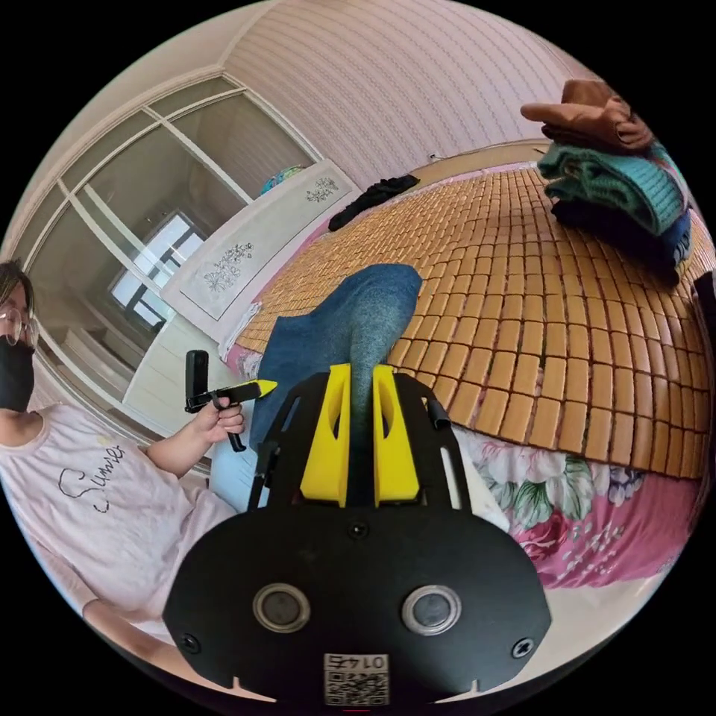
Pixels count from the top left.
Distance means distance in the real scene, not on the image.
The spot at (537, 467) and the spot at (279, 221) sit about 192.5cm from each other.
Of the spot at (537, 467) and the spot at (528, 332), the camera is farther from the spot at (528, 332).
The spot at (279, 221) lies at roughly 135.2cm from the camera.
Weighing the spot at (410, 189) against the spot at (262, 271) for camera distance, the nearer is the spot at (410, 189).
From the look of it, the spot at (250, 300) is 136.6cm from the camera.
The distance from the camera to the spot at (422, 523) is 4.5cm.
